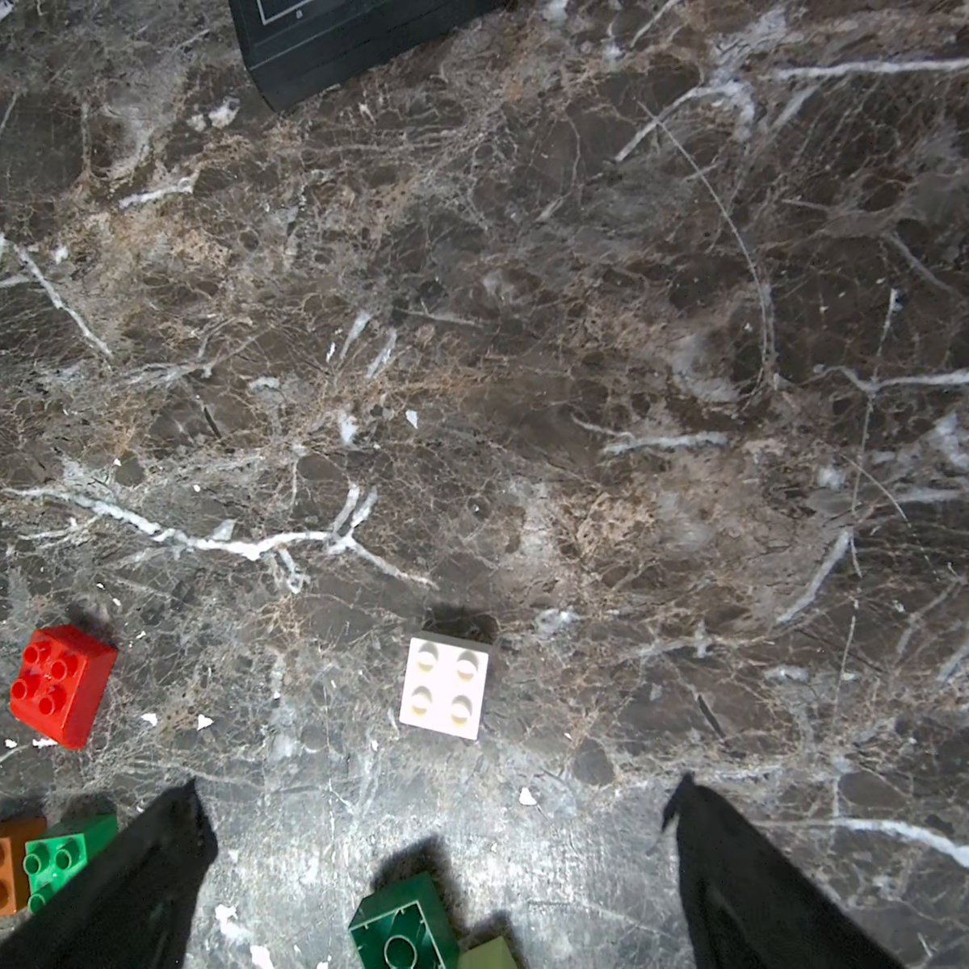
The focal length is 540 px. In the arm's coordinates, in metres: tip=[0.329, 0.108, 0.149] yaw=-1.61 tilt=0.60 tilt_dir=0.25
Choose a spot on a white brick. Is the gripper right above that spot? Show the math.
White brick: at (446, 687)
Spot straight below the gripper: (498, 664)
Gap right in the image ~ -0.020 m
Gap up in the image ~ -0.006 m
Image right, in the arm's axes = (cos(yaw), sin(yaw)) = (cos(-1.61), sin(-1.61)) = (-0.039, -0.999)
Image up, in the arm's axes = (-sin(yaw), cos(yaw)) = (0.999, -0.039)
Move = gap right * image right + gap up * image up = -0.020 * (-0.039, -0.999) + (-0.006) * (0.999, -0.039) = (-0.005, 0.020) m
New position = tip + move = (0.329, 0.108) + (-0.005, 0.020) = (0.324, 0.128) m
Distance to move = sqrt((-0.005)**2 + 0.020**2) = 0.021 m
Lined up (within 0.02 m)? 0.021 >= 0.02, so no
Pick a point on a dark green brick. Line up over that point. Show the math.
Dark green brick: at (401, 923)
Spot straight below the gripper: (498, 664)
Gap right in the image ~ -0.038 m
Gap up in the image ~ -0.093 m
Image right, in the arm's axes = (cos(yaw), sin(yaw)) = (cos(-1.61), sin(-1.61)) = (-0.039, -0.999)
Image up, in the arm's axes = (-sin(yaw), cos(yaw)) = (0.999, -0.039)
Move = gap right * image right + gap up * image up = -0.038 * (-0.039, -0.999) + (-0.093) * (0.999, -0.039) = (-0.091, 0.042) m
New position = tip + move = (0.329, 0.108) + (-0.091, 0.042) = (0.238, 0.150) m
Distance to move = sqrt((-0.091)**2 + 0.042**2) = 0.100 m
Lined up to begin with (within 0.02 m)? 0.100 >= 0.02, so no
